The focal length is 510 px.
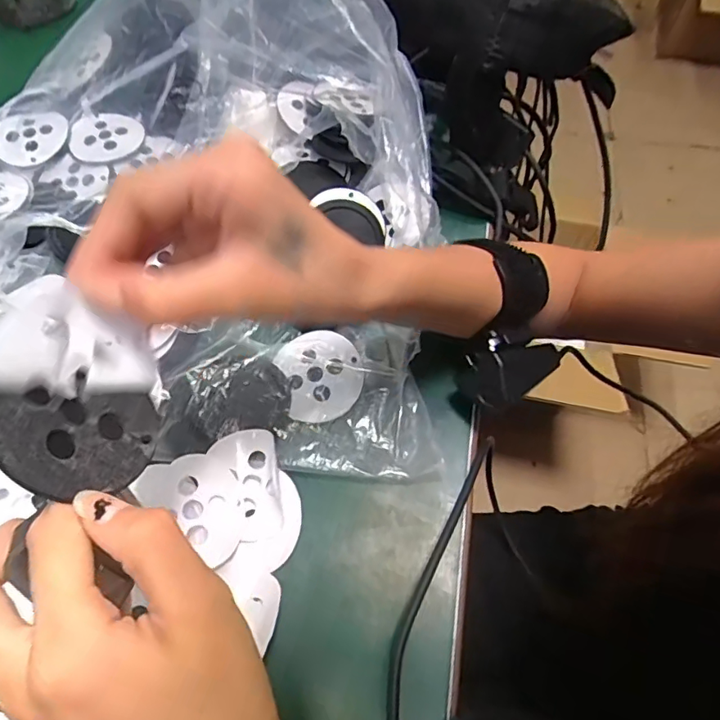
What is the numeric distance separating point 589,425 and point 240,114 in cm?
96.5

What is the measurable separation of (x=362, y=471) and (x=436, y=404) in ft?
0.23

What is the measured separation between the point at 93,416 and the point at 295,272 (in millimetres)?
91

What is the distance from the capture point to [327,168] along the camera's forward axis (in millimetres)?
429

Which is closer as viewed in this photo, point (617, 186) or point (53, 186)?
point (53, 186)

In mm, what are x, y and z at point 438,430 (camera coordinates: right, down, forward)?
(47, 44, 317)

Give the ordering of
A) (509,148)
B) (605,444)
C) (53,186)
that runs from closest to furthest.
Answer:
1. (53,186)
2. (509,148)
3. (605,444)

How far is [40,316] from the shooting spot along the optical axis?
6.37 inches

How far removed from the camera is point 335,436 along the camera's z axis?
304mm

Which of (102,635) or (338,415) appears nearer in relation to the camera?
(102,635)

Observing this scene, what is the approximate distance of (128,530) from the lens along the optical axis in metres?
0.15

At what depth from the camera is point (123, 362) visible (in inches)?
7.30

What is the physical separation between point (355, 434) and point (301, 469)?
39mm

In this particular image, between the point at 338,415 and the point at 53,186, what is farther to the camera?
the point at 53,186

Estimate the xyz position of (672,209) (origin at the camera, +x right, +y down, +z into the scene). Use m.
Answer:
(0.831, -0.399, 1.464)

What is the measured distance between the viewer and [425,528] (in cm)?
28.5

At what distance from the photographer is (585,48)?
45.2 centimetres

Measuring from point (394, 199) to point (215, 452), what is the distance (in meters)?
0.21

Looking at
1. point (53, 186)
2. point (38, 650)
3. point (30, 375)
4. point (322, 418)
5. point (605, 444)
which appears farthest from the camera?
point (605, 444)

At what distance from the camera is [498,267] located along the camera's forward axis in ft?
0.97

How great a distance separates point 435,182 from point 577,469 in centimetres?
86.7

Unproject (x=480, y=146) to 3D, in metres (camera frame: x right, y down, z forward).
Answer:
(0.095, -0.171, 0.425)

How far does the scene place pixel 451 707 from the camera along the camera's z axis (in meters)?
0.24
